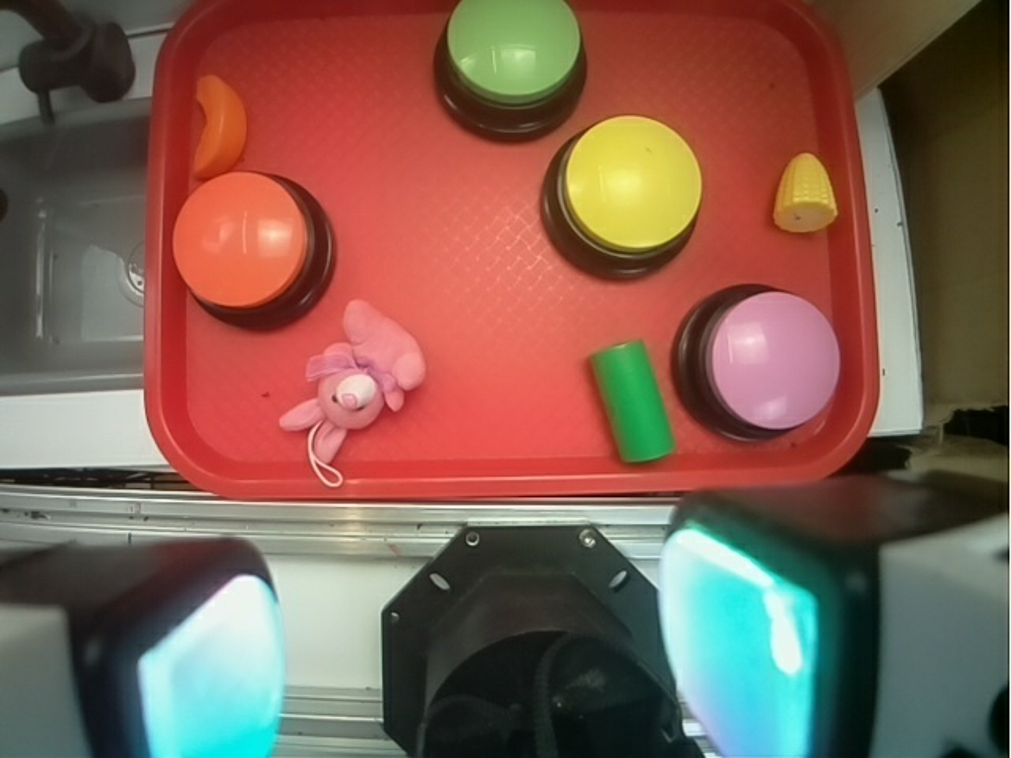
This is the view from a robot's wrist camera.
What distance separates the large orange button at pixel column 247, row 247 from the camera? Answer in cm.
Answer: approximately 26.3 cm
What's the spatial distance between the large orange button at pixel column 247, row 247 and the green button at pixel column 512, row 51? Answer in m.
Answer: approximately 0.179 m
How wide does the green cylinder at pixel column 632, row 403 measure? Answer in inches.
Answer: approximately 1.2 in
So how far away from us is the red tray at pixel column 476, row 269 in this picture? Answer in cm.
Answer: approximately 30.0 cm
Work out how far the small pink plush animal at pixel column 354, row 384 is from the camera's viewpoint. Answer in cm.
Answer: approximately 26.3 cm
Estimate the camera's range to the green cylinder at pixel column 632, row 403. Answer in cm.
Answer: approximately 27.8 cm
